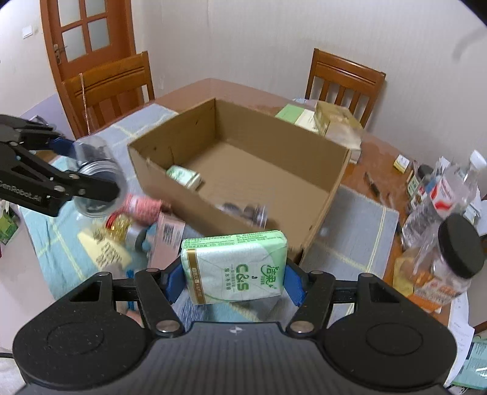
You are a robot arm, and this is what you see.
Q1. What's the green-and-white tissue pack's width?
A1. It measures about 2.2 inches.

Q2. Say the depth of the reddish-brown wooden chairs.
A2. Somewhere near 35.2 inches.

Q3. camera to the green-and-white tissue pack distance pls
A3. It's about 4.6 inches away.

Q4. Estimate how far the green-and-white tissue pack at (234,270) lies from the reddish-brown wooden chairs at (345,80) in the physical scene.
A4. Close to 45.4 inches.

